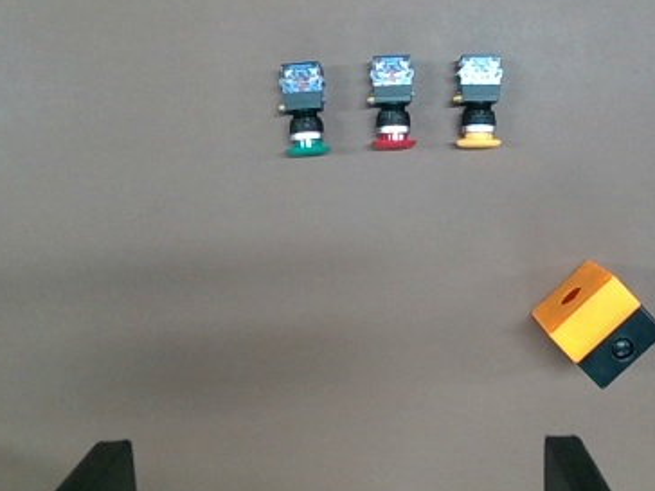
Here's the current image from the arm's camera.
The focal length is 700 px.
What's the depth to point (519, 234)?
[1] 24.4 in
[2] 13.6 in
[1]
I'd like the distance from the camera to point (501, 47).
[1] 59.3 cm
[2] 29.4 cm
[1]
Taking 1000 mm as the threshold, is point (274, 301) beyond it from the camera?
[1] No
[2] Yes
[1]
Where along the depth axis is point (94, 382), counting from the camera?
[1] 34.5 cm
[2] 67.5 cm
[2]
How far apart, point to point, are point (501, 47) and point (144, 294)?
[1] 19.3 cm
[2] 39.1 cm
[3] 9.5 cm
[2]
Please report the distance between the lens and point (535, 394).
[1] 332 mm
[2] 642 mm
[2]
